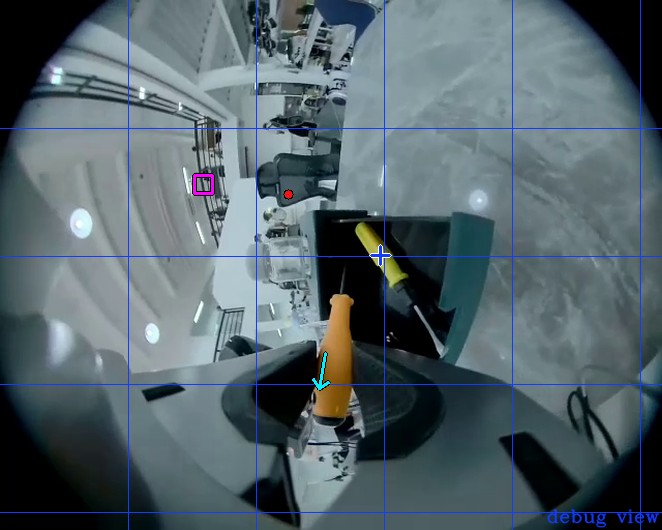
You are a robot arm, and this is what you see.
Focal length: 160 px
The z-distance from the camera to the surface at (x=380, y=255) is 16.9cm.
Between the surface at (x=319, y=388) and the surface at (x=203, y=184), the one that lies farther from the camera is the surface at (x=203, y=184).
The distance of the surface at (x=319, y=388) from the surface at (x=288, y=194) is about 144.8cm.
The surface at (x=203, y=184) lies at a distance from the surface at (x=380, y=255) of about 637.5cm.
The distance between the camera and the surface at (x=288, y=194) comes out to 127.3cm.
